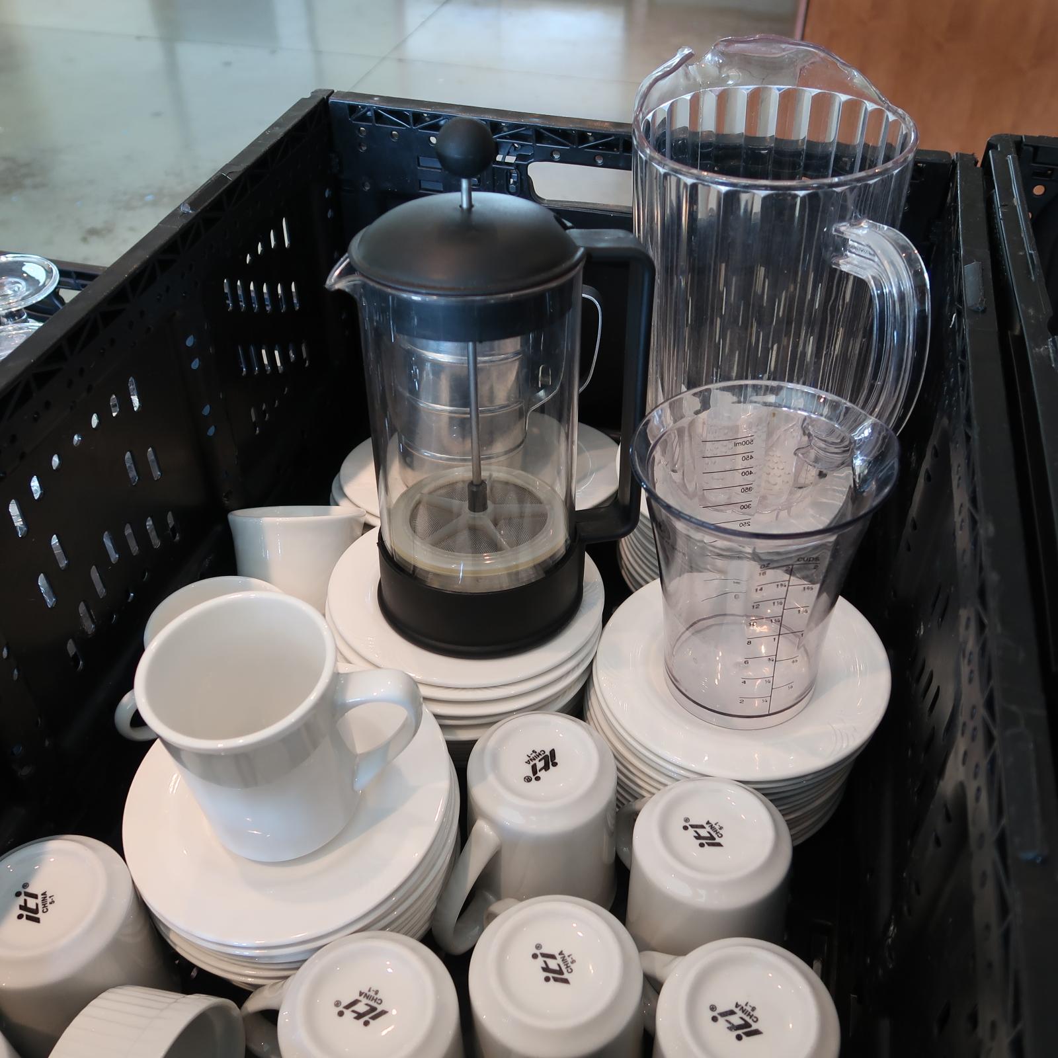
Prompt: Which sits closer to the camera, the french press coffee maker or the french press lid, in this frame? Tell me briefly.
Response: The french press lid sits closer.

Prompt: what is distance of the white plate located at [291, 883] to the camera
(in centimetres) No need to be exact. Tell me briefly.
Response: Somewhere near 62 cm.

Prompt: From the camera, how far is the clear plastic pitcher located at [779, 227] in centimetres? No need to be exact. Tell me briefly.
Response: The clear plastic pitcher located at [779, 227] sits about 73 cm away.

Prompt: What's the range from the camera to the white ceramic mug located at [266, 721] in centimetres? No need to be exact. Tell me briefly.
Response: Estimated at 64 cm.

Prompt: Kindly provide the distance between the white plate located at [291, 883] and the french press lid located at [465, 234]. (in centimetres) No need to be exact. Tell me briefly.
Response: roughly 27 cm

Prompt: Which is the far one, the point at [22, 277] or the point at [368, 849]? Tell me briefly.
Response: It's the point at [22, 277].

